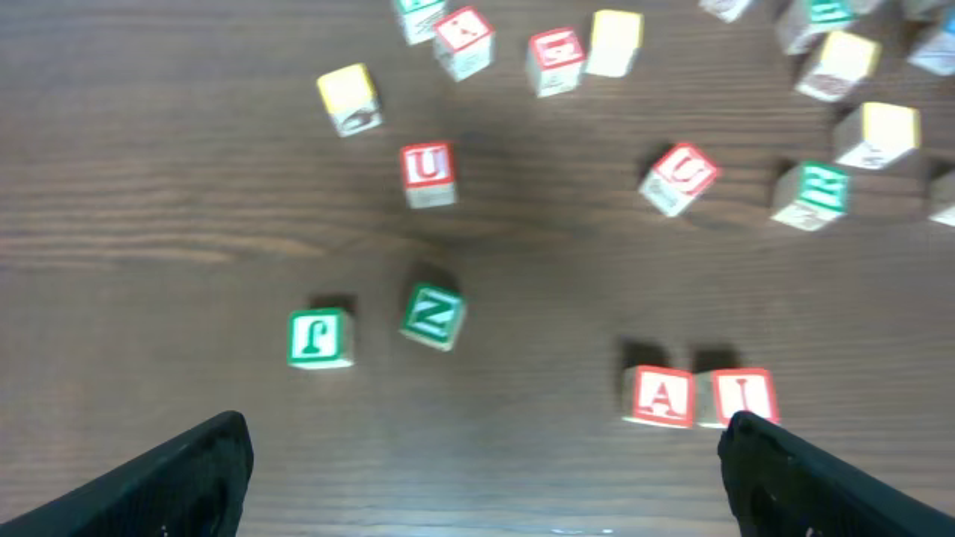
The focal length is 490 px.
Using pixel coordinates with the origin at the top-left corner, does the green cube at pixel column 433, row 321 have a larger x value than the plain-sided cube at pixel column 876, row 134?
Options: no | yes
no
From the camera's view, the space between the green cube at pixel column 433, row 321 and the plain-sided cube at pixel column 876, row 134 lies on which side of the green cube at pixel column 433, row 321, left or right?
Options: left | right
right
